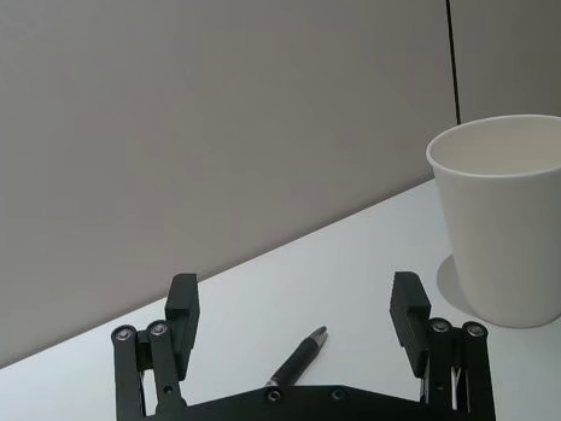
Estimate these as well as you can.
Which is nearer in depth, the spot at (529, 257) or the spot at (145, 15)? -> the spot at (529, 257)
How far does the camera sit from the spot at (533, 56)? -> Roughly 501 mm.
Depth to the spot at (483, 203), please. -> Approximately 247 mm.
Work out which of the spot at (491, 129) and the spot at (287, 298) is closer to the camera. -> The spot at (491, 129), by the look of it.
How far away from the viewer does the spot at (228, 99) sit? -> About 384 mm from the camera.
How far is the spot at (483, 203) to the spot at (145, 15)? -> I'd say 261 mm.
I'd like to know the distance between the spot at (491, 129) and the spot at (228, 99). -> Roughly 200 mm in a straight line.
